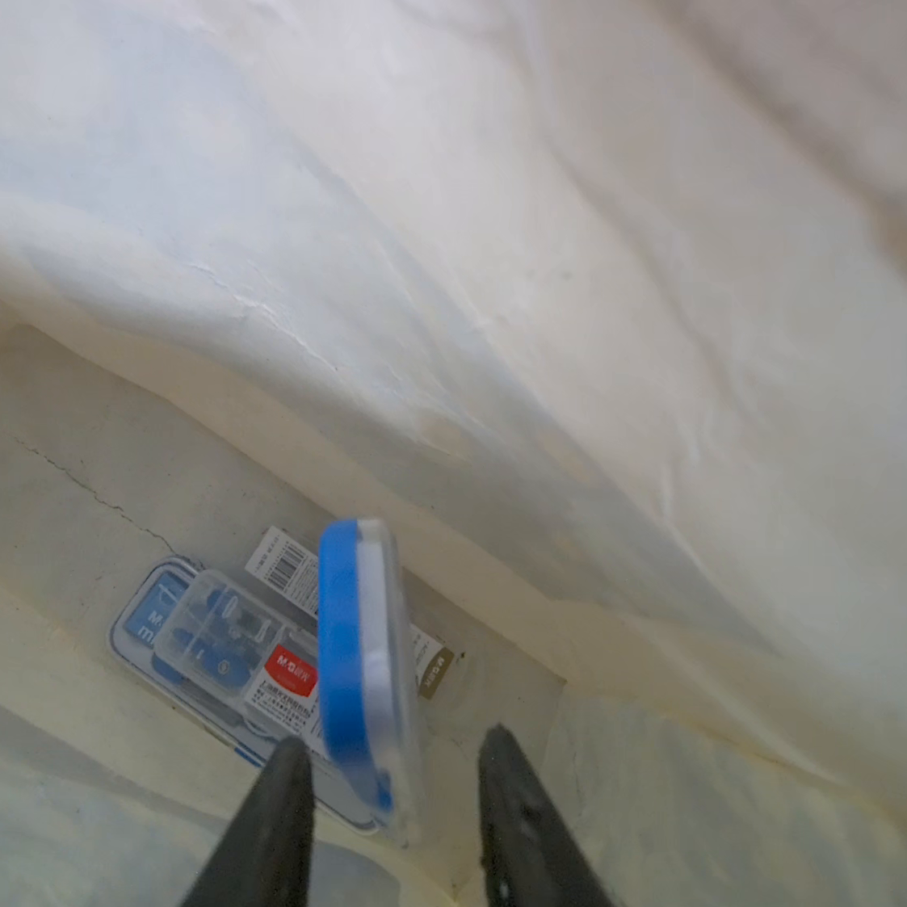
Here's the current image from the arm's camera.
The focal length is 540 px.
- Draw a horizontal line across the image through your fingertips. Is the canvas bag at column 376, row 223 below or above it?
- above
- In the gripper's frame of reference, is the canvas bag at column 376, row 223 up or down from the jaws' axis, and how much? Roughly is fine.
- up by 3 in
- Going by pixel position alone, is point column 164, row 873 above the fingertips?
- no
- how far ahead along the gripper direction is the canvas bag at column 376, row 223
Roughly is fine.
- 2 in
